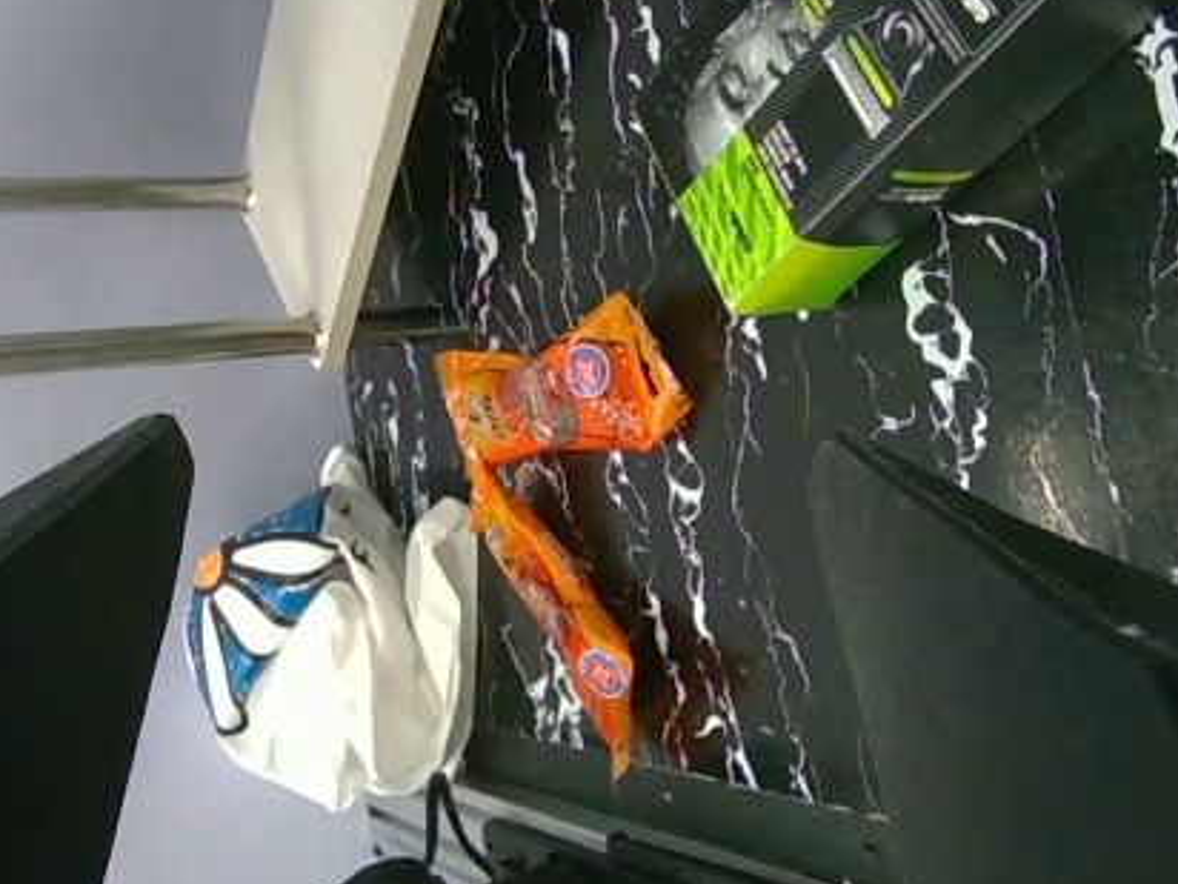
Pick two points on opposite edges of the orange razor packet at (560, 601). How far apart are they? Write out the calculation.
Physical size ≈ 15.4 cm
Edges: (488, 472), (631, 729)
Size in the image = √((631 − 488)² + (729 − 472)²) = 294 px
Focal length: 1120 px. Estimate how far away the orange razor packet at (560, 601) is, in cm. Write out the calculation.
Depth = focal length × physical size / size in the image = 1120 × 15.4 / 294 = 58.7 cm
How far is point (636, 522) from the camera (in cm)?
55.1
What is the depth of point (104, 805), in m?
0.120
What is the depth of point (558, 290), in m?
0.597
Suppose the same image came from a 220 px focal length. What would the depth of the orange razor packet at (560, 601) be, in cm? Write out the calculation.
Depth = focal length × physical size / size in the image = 220 × 15.4 / 294 = 11.5 cm
